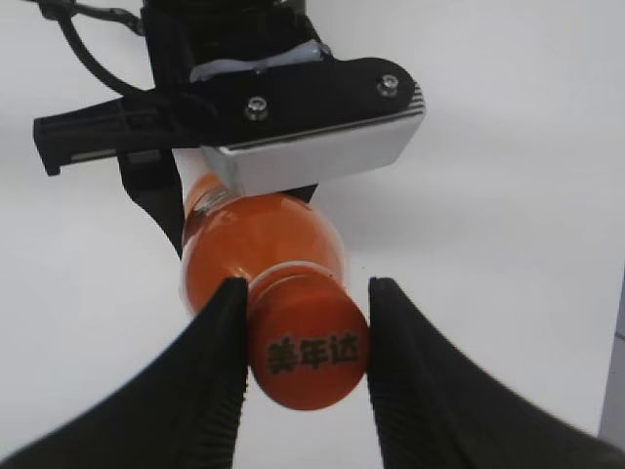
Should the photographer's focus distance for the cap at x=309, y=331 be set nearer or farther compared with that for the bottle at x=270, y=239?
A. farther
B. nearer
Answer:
B. nearer
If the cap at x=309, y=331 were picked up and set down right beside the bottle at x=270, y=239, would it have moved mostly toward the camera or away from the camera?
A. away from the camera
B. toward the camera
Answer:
A. away from the camera
